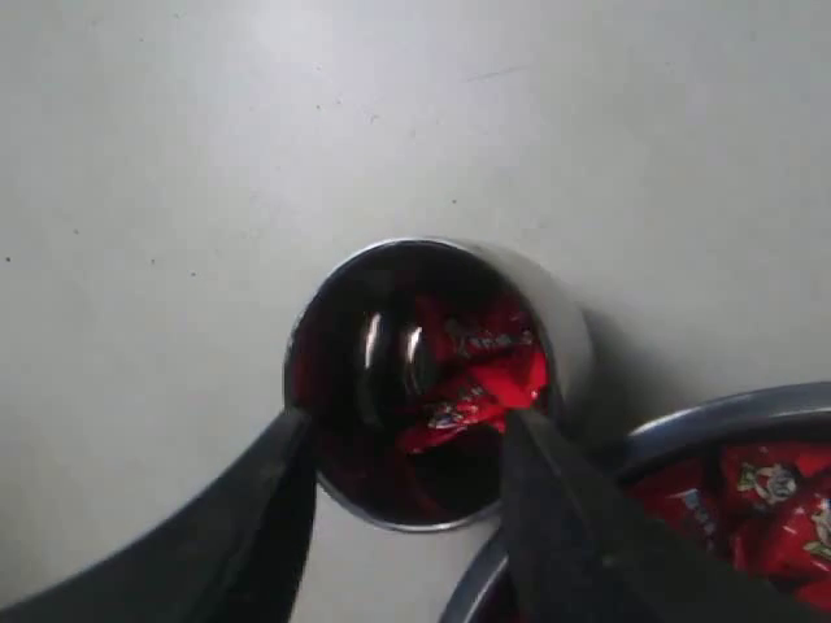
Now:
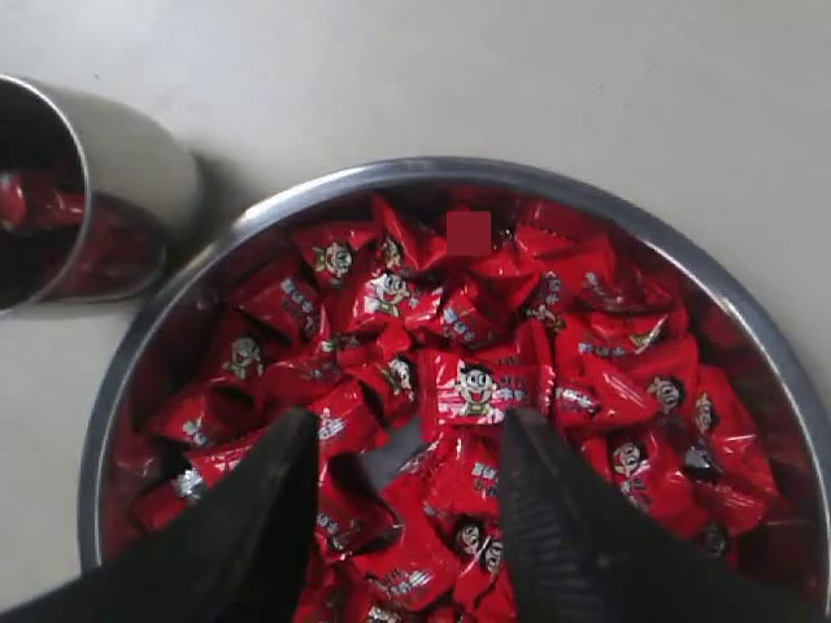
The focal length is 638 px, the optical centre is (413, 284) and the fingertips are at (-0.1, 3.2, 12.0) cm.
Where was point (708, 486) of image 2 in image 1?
out of view
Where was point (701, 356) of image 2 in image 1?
out of view
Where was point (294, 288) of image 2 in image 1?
[698, 504]
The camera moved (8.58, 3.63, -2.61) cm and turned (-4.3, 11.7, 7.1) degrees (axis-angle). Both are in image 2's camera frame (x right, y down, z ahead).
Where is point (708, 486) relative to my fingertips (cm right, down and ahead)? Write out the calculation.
Same point in image 1: out of view, so can't triangulate
Depth ≈ 20.3 cm
Right of the camera ≈ 9.3 cm
Down from the camera ≈ 6.3 cm
From the fingertips = (right, down, depth) - fingertips = (9.3, 6.3, 20.3) - (-0.1, 3.2, 12.0) = (9.4, 3.1, 8.3) cm
Between the fingers? no
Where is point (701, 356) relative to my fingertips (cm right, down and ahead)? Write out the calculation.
Same point in image 1: out of view, so can't triangulate
Depth ≈ 20.1 cm
Right of the camera = (x - centre x) * depth / focal length = (701 - 413) * 20.1 / 638 = 9.1 cm
Down from the camera = (y - centre y) * depth / focal length = (356 - 284) * 20.1 / 638 = 2.3 cm
From the fingertips = (right, down, depth) - fingertips = (9.1, 2.3, 20.1) - (-0.1, 3.2, 12.0) = (9.2, -0.9, 8.1) cm
Between the fingers? no
